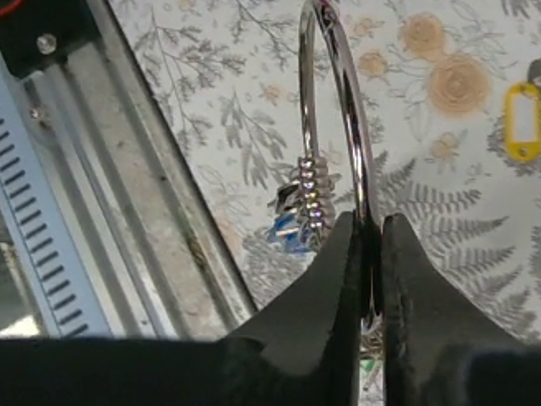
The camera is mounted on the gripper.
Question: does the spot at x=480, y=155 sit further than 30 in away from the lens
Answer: No.

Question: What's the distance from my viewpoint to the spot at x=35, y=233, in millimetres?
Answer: 480 mm.

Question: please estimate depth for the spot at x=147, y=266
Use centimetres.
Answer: 45.0 cm.

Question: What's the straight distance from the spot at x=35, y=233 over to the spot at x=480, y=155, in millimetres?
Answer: 308 mm.

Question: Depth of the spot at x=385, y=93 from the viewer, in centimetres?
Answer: 41.0 cm.

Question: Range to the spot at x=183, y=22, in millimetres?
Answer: 463 mm.

